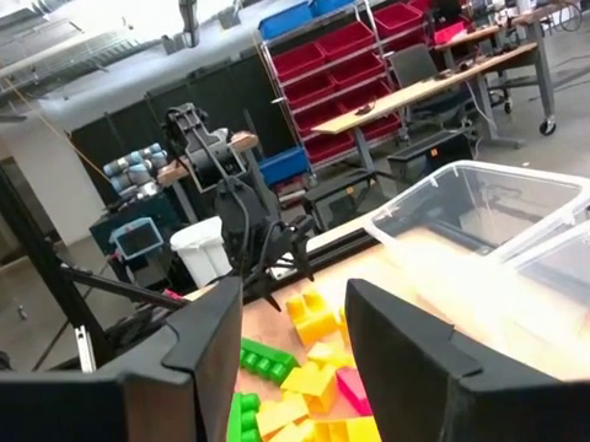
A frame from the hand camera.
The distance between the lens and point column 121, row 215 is 2673 millimetres.
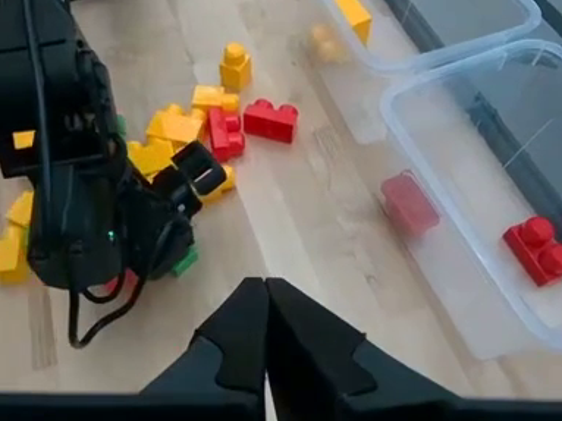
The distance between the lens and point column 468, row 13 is 580 millimetres.
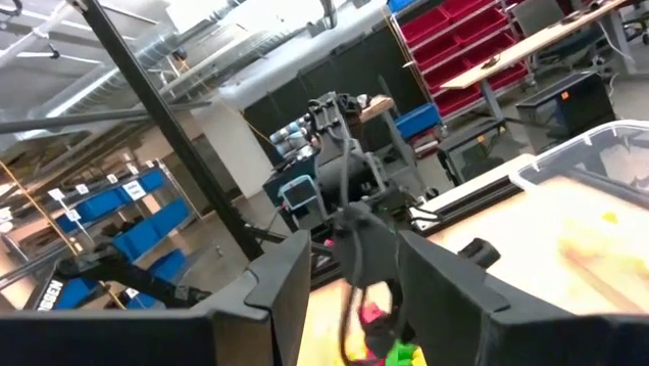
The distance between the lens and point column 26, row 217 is 3022 millimetres.
